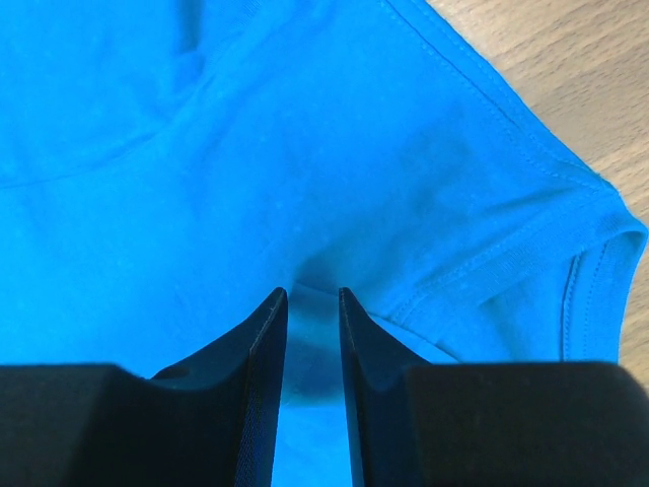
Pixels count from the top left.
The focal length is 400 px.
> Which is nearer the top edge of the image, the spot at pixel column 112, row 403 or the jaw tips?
the jaw tips
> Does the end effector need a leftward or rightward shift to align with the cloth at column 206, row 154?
left
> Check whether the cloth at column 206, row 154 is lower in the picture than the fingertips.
no
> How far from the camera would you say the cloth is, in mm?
148
